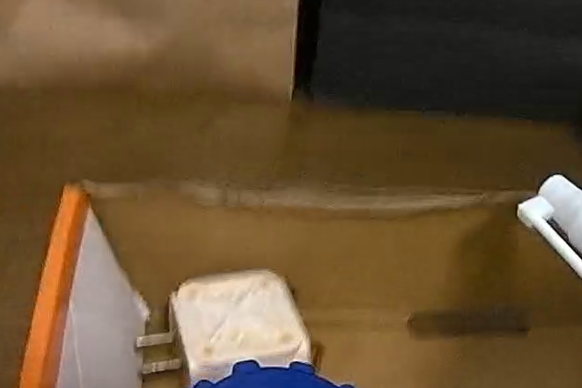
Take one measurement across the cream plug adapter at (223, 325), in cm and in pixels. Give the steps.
Real size ≈ 4.4 cm
Edge pixels: (176, 334), (299, 312)
Size in the image = √((299 − 176)² + (334 − 312)²) = 125 px
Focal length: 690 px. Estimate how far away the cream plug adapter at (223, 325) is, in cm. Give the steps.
Depth = focal length × real size ÷ size in the image = 690 × 4.4 ÷ 125 = 24.3 cm
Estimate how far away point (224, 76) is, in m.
0.420
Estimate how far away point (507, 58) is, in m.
0.410
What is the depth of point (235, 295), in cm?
24.7
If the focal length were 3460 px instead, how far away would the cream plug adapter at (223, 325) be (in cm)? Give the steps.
Depth = focal length × real size ÷ size in the image = 3460 × 4.4 ÷ 125 = 121.8 cm
